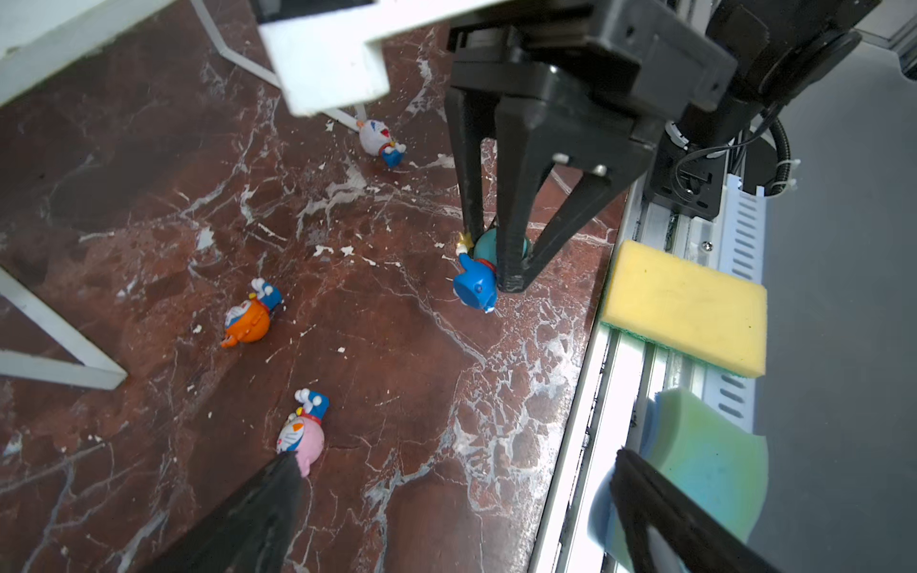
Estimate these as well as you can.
The pink figurine seen at (301, 438): still ahead of the fingertips after they advance 60 millimetres in the direction they face? (Y/N)
Y
Horizontal alignment with the pink figurine seen at (301, 438) requires moving which way, left or right?
Easy: left.
